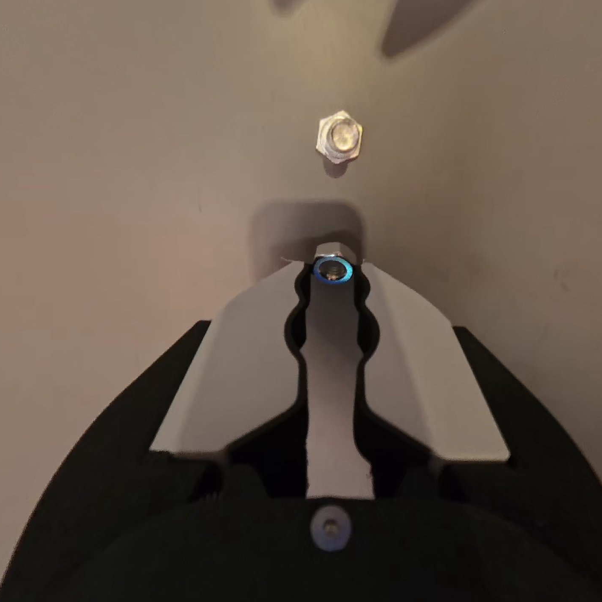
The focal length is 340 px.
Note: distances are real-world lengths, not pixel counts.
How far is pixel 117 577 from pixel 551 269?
0.587 feet

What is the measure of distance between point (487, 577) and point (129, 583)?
46 millimetres

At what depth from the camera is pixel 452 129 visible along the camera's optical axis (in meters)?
0.13

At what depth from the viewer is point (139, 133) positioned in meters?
0.14

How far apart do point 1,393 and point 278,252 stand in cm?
16.0

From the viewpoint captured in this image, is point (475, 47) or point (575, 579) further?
point (475, 47)

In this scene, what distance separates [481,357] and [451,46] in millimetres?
112

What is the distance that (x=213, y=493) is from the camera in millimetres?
66

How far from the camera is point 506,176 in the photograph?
13.2 centimetres

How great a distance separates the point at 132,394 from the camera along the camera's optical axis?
0.08 meters

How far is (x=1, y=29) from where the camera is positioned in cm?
12.5

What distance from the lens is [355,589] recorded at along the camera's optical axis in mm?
44

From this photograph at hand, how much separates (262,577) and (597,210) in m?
0.18

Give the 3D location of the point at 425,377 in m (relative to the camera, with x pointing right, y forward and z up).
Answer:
(0.030, 0.077, -0.017)

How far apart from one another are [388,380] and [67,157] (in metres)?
0.15

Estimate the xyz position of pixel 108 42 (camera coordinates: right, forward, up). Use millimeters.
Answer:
(-65, 124, 90)

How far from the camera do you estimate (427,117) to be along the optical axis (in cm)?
12.5

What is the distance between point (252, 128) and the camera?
0.433ft

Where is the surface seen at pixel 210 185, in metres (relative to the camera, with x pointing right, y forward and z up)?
(-0.035, 0.142, 0.047)

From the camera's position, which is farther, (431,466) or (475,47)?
(475,47)
